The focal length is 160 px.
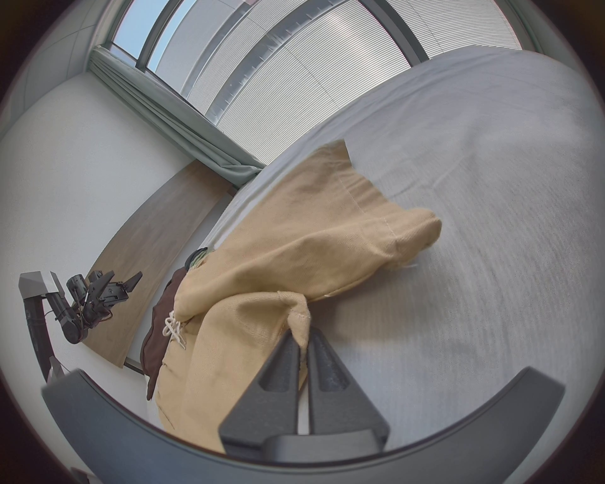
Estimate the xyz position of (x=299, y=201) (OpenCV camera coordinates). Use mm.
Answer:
(-3, -43, 167)

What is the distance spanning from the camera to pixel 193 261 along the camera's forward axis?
46.2 centimetres

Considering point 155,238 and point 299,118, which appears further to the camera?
point 299,118

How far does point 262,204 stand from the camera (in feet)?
0.59

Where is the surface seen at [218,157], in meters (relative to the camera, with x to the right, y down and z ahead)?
(-0.626, -0.640, 1.055)

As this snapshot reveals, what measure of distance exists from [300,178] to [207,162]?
1.24 m

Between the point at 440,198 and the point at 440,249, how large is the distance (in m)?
0.04

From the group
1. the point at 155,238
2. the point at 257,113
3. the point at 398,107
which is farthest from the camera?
the point at 257,113

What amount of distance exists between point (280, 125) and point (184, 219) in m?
0.91

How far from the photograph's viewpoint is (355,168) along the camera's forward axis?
18.0 centimetres

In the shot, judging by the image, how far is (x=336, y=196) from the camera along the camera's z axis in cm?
15.1

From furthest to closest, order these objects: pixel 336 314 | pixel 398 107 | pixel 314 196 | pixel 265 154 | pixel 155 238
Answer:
pixel 265 154, pixel 155 238, pixel 398 107, pixel 314 196, pixel 336 314

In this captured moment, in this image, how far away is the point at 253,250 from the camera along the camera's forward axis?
0.446 feet

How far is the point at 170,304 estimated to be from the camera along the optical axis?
38.4 cm

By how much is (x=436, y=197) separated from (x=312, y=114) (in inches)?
45.47

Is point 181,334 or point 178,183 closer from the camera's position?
point 181,334

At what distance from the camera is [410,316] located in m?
0.06

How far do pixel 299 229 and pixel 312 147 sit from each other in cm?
40.2

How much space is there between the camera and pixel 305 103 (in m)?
0.85

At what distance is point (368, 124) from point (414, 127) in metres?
0.14

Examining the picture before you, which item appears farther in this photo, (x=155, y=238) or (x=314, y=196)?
(x=155, y=238)

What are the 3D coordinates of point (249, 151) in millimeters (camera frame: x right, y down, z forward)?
(-412, -713, 1148)

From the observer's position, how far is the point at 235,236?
6.55 inches
